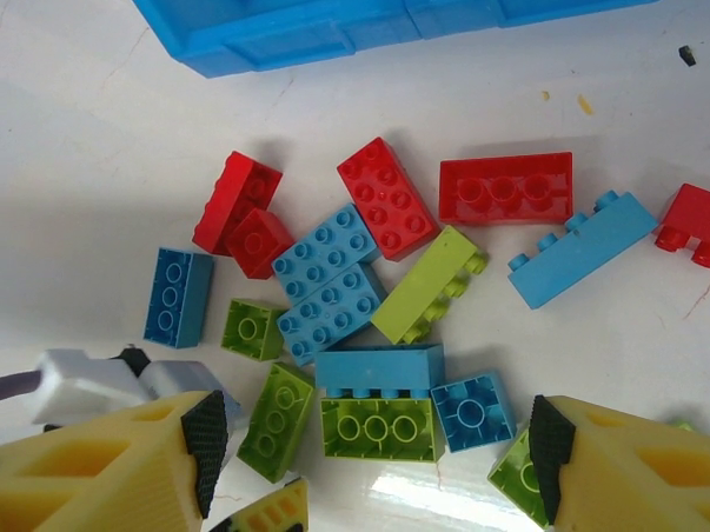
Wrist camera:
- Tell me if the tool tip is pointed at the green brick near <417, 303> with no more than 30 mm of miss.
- no
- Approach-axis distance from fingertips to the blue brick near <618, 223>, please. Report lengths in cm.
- 11.5 cm
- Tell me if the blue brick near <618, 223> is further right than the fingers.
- yes
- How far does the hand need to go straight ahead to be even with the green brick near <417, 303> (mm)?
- 124 mm
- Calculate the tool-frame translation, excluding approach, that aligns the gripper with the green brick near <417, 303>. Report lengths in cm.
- 2.0 cm right; 5.4 cm down
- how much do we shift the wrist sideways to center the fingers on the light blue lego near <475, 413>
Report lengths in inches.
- 1.9 in right
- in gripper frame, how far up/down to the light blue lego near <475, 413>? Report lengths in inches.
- 3.9 in down
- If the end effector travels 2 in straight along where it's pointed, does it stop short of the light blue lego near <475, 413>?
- yes
